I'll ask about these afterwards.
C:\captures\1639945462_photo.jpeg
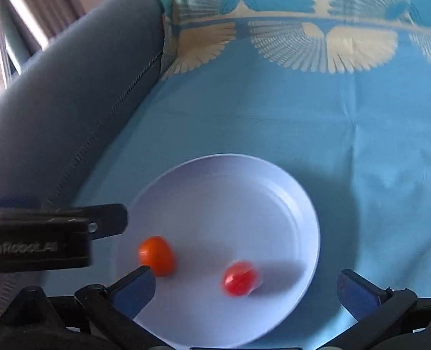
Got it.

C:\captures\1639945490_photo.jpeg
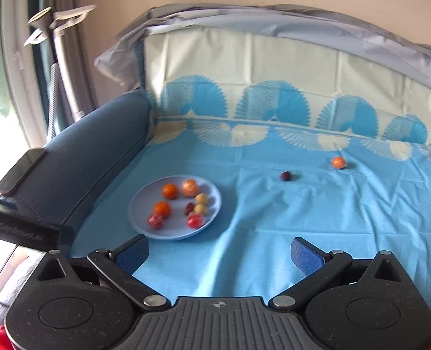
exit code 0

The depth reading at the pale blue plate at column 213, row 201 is 44.7 cm.
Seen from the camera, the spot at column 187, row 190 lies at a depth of 46.2 cm.
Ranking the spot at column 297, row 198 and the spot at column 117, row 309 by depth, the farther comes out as the spot at column 297, row 198.
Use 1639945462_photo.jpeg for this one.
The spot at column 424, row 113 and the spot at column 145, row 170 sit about 34.6 cm from each other.
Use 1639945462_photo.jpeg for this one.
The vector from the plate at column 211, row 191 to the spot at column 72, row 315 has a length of 21.2 cm.
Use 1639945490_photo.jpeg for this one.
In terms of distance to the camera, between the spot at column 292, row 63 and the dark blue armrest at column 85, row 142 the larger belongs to the spot at column 292, row 63.
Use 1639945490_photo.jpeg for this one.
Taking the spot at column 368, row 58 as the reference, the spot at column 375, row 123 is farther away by 9.6 cm.
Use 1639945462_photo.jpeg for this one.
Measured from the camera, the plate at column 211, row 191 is 28.3 cm away.
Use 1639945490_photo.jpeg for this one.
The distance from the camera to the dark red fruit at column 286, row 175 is 50.0 cm.
